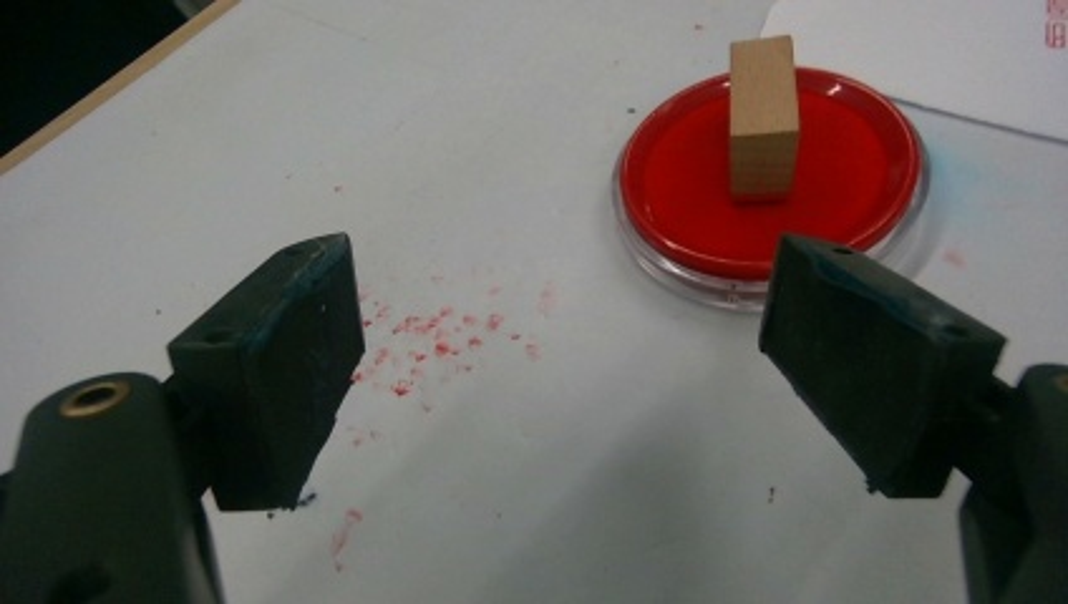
How long is the small wooden block located at <766, 119>, as best you can tell? -> ~4.1 cm
What is the depth value of the small wooden block located at <766, 119>? -> ~12.5 cm
